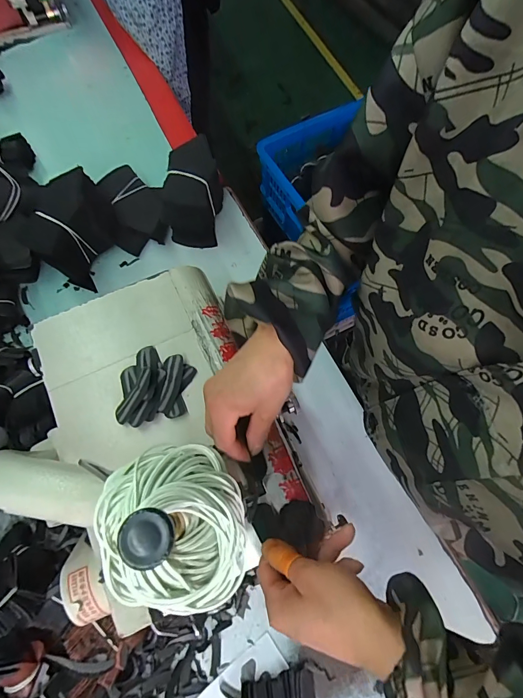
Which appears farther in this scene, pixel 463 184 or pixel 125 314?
pixel 125 314

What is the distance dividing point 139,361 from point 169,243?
299mm

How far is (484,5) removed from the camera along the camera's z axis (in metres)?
0.199

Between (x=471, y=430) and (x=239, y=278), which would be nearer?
(x=471, y=430)

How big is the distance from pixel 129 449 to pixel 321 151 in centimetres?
98.5

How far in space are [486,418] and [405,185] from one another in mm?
186

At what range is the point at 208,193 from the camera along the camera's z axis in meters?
0.592

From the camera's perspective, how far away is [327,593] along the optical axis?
0.264 meters

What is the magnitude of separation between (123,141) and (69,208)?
307 mm

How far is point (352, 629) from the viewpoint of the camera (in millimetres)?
246

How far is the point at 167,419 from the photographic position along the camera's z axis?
1.253 ft

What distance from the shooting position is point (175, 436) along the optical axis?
14.97 inches

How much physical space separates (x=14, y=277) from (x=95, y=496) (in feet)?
1.565

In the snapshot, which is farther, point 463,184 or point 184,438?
point 184,438

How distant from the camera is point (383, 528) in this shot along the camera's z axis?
0.483 metres

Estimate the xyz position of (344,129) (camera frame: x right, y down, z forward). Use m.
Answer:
(0.229, -0.607, 0.998)

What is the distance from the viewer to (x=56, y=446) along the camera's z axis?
0.375 m

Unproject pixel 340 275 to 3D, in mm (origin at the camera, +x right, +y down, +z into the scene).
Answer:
(72, -66, 326)

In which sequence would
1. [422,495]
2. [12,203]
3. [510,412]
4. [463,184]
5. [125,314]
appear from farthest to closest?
[12,203] → [125,314] → [422,495] → [510,412] → [463,184]

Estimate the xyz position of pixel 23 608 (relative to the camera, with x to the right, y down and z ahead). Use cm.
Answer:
(-23.9, 26.0, 36.1)

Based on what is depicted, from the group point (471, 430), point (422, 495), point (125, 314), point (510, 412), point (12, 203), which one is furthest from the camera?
point (12, 203)

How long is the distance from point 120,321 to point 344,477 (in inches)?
14.30

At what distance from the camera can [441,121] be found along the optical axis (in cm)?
23.3
